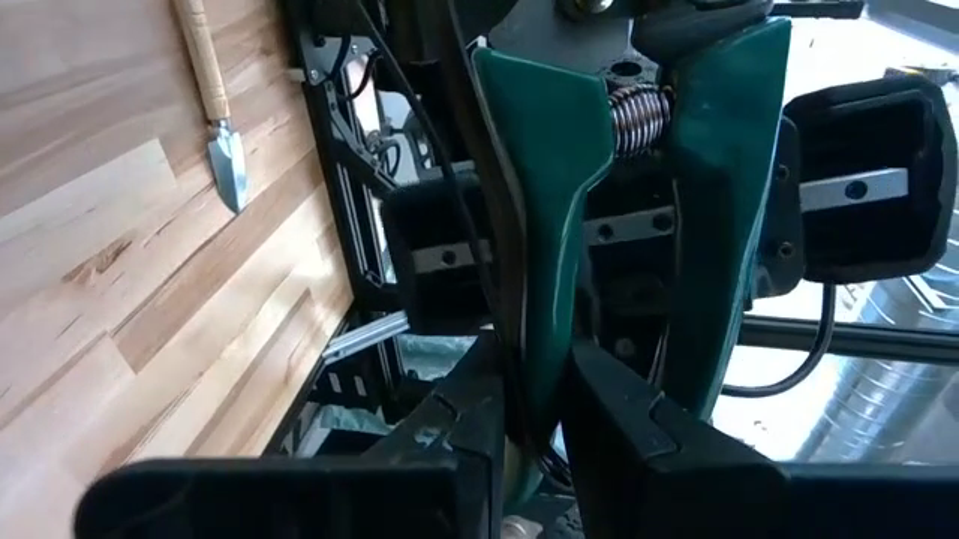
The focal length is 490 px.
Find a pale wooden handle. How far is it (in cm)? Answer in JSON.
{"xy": [195, 27], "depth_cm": 34.2}
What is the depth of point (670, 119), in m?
0.095
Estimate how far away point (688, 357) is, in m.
0.105
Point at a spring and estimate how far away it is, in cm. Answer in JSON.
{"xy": [637, 102], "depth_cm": 9.1}
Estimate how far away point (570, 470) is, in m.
0.089
